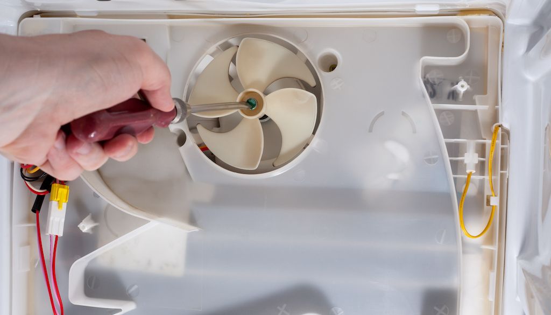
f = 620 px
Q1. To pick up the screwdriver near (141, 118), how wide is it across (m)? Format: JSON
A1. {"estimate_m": 0.03}

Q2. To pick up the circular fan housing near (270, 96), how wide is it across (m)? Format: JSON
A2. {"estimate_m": 0.13}

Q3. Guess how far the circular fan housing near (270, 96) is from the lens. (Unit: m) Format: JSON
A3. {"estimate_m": 0.61}

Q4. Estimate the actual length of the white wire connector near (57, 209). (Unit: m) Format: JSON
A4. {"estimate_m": 0.05}

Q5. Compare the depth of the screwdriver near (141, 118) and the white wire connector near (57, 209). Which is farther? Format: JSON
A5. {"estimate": "white wire connector"}

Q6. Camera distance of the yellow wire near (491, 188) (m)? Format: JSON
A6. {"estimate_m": 0.58}

